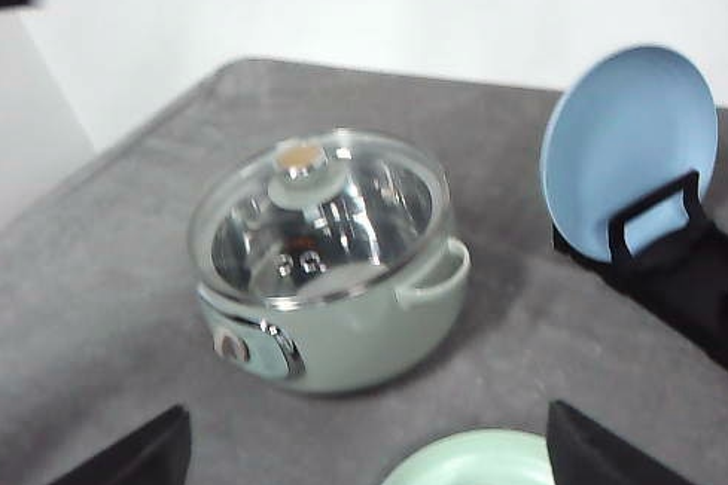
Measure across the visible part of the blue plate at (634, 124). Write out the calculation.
Physical size ≈ 19.1 cm
Edges: (546, 202), (707, 89)
Size in the image = √((707 − 546)² + (202 − 89)²) = 197 px
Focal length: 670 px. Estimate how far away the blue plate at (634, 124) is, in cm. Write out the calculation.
Distance from the camera = focal length × physical size ÷ size in the image = 670 × 19.1 ÷ 197 = 65.0 cm
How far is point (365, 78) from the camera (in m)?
1.070
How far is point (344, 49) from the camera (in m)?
1.095
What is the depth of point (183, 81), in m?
1.386
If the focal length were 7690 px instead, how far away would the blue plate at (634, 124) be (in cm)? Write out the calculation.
Distance from the camera = focal length × physical size ÷ size in the image = 7690 × 19.1 ÷ 197 = 745.6 cm
